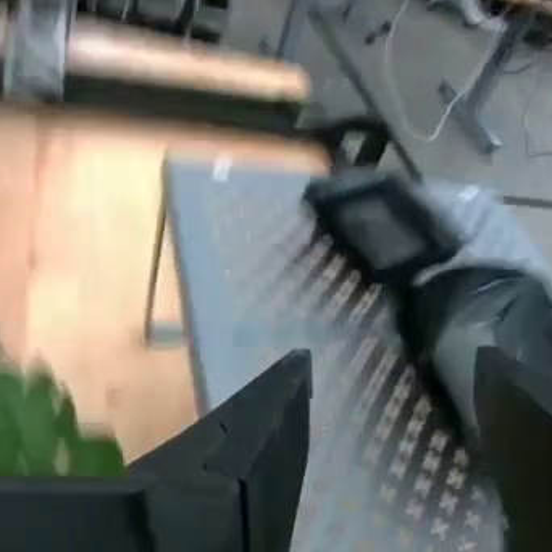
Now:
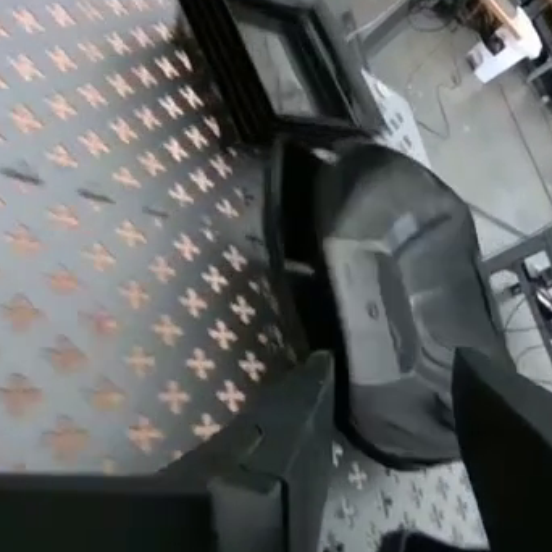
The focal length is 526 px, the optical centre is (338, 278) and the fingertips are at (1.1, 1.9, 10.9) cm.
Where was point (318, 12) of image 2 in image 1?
[393, 177]
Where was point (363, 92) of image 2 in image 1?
[445, 218]
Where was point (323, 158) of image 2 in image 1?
[422, 289]
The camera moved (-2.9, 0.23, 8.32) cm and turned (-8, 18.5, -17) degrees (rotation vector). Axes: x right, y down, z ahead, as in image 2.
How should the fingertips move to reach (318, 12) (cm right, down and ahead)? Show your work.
Match in image 1: (393, 177)
Lens distortion: small
With the camera's turn undone = (393, 177) rotated by (8, -18.5, 17) degrees = (263, 93)
Parallax in y = 93 - 12 = 81 px
Pixels from centre = 93 - 278 = -185 px
Depth = (focal length * move down - pixels from centre * move ahead) / parallax = (526 * 0.23 - (-185) * 8.32) / 81 = (120.98 - (-1539.2)) / 81 = 1660.18 / 81 = 20.5 cm
Right of the camera = (x - centre x) * depth / focal length = (318 - 338) * 20.5 / 526 = -0.8 cm
Down from the camera = (y - centre y) * depth / focal length = (12 - 278) * 20.5 / 526 = -10.4 cm
Offset = (right, down, depth) - fingertips = (-0.8, -10.4, 20.5) - (1.1, 1.9, 10.9) = (-1.9, -12.3, 9.6) cm
Between the fingers? no
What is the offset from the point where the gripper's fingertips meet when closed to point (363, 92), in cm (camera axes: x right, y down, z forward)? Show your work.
Match in image 1: (445, 218)
Lens distortion: small
With the camera's turn undone = (445, 218) rotated by (8, -18.5, 17) degrees = (300, 153)
Parallax in x = 300 - 363 = -63 px
Pixels from centre = 300 - 338 = -38 px
Depth = (focal length * move right - pixels from centre * move ahead) / parallax = (526 * (-2.9) - (-38) * 8.32) / (-63) = (-1525.4 - (-316.16)) / (-63) = -1209.24 / (-63) = 19.2 cm
Right of the camera = (x - centre x) * depth / focal length = (363 - 338) * 19.2 / 526 = 0.9 cm
Down from the camera = (y - centre y) * depth / focal length = (92 - 278) * 19.2 / 526 = -6.8 cm
Offset = (right, down, depth) - fingertips = (0.9, -6.8, 19.2) - (1.1, 1.9, 10.9) = (-0.2, -8.7, 8.3) cm
Between the fingers? no
